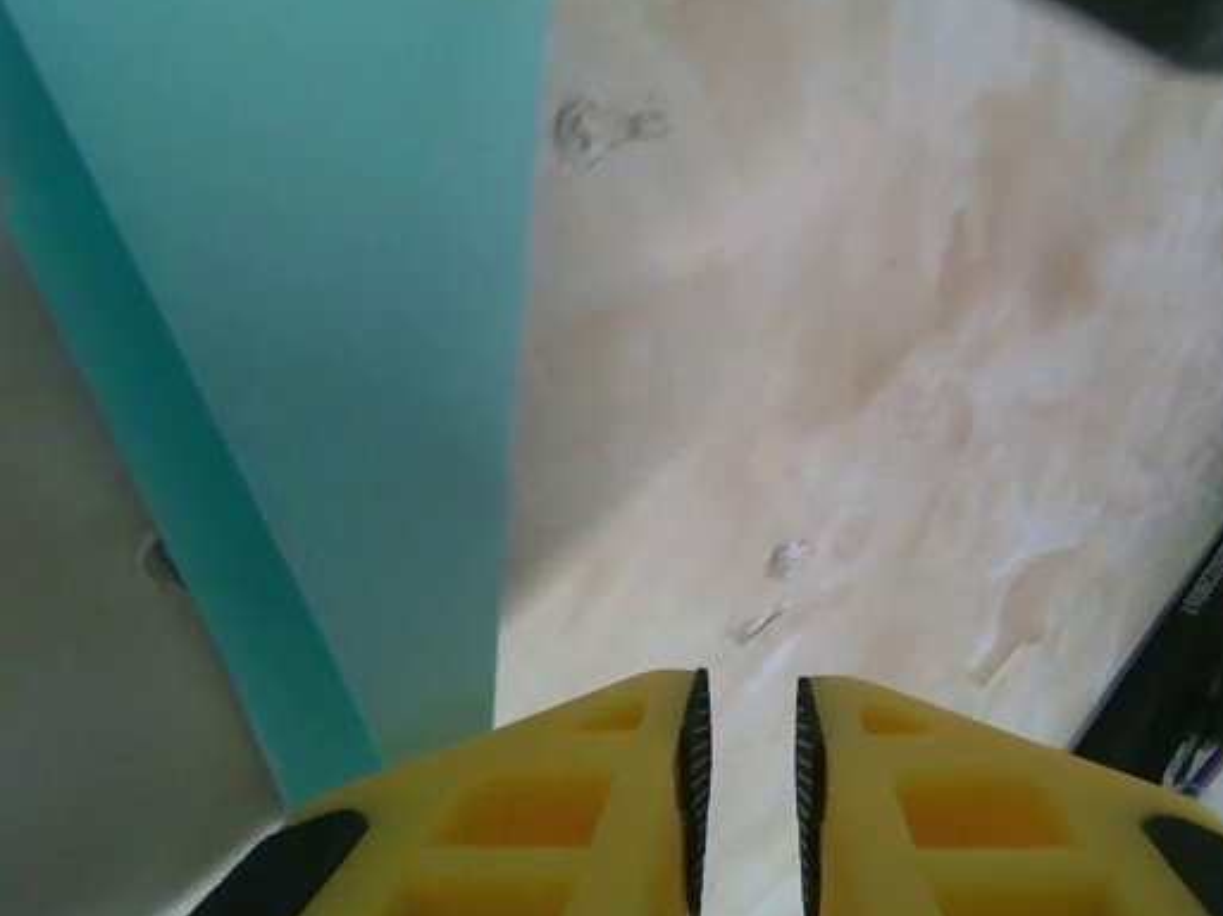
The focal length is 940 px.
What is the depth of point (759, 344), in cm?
12.3
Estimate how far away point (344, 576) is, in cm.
8.8
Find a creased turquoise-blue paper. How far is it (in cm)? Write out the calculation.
Location: (277, 3)
Edges: (51, 298), (520, 298)
Apparent size = 520 - 51 = 469 px
True size ~ 3.8 cm
Distance from the camera = focal length * true size / apparent size = 940 * 3.8 / 469 = 7.6 cm
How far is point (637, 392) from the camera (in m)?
0.109
